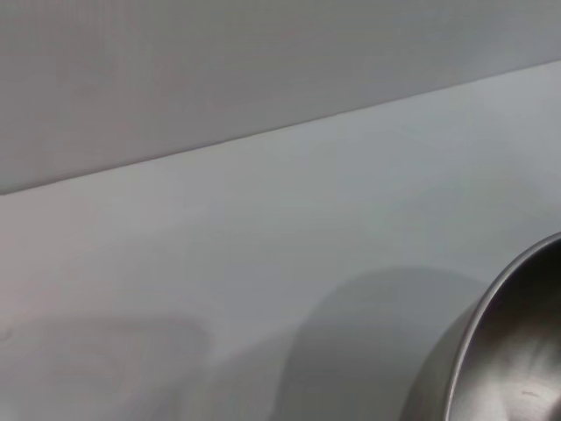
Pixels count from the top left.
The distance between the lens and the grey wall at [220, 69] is 12.5 in.
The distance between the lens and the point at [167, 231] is 12.6 in.
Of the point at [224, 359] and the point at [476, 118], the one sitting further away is the point at [476, 118].
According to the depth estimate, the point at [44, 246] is 11.8 in from the camera.
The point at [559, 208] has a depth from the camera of 15.7 in.
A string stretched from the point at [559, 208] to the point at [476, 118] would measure 3.8 in.
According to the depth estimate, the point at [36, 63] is 10.3 in from the camera.
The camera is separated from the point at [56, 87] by 10.9 in.
